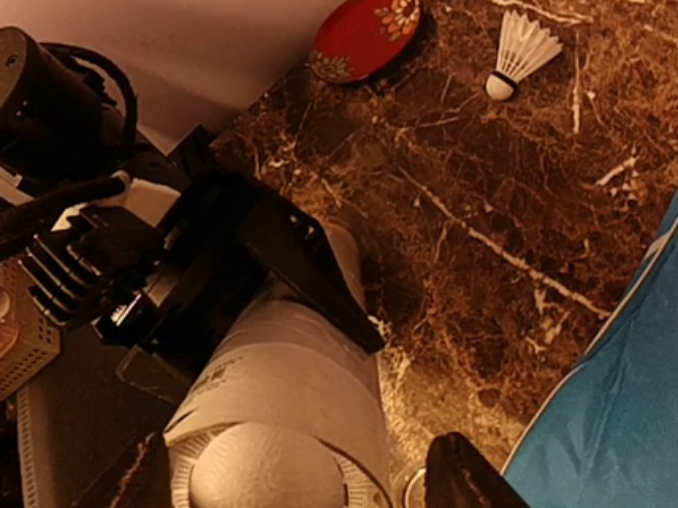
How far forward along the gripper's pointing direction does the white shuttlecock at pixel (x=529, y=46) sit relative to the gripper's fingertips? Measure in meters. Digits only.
0.40
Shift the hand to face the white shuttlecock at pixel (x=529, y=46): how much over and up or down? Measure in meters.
right: 0.21, then up: 0.01
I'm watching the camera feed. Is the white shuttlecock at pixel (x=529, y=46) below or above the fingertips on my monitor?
above
